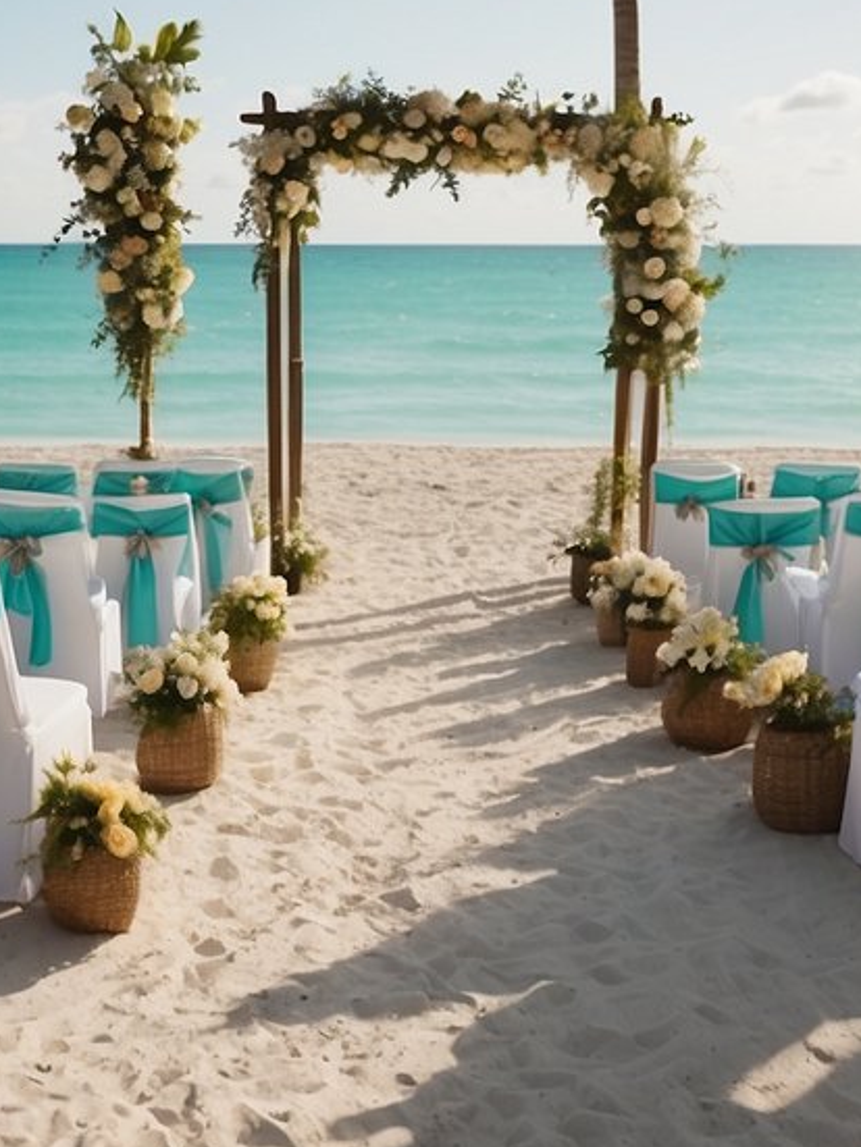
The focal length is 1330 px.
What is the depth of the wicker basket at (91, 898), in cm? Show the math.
Endpoints: (39, 892), (140, 892)
True size: about 27.5 cm
Size in the image = 140 - 39 = 101 px
Depth = focal length * true size / size in the image = 1330 * 27.5 / 101 = 362.1 cm
